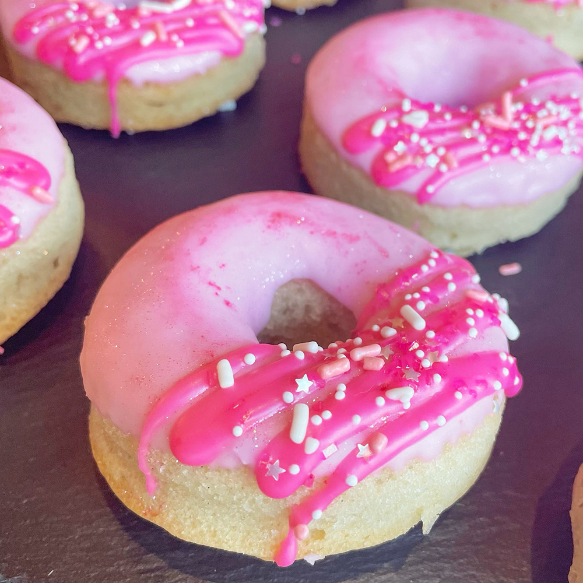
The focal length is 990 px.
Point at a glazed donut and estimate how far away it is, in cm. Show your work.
Pixel: (304, 399)
Edges: (84, 374), (521, 381)
Size in pixels = √((521 - 84)² + (381 - 374)²) = 437 px
True size ≈ 7.8 cm
Distance = focal length · true size / size in pixels = 990 · 7.8 / 437 = 17.7 cm
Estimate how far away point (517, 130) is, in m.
0.231
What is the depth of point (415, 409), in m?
0.172
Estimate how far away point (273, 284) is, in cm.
19.9
